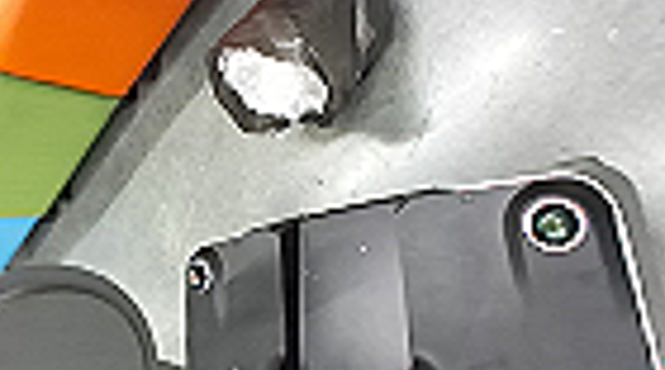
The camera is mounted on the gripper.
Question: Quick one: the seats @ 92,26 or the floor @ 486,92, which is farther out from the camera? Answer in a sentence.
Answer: Of the floor @ 486,92 and the seats @ 92,26, the more remote from the camera is the seats.

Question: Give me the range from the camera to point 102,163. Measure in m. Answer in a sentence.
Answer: Point 102,163 sits 1.439 m from the camera.

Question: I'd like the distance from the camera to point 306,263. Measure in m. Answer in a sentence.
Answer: The z-distance from the camera to point 306,263 is 0.662 m.

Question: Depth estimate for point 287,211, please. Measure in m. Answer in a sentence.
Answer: The scene depth at point 287,211 is 0.976 m.

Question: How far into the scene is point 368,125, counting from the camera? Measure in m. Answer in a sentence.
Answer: The distance between the lens and point 368,125 is 0.872 m.

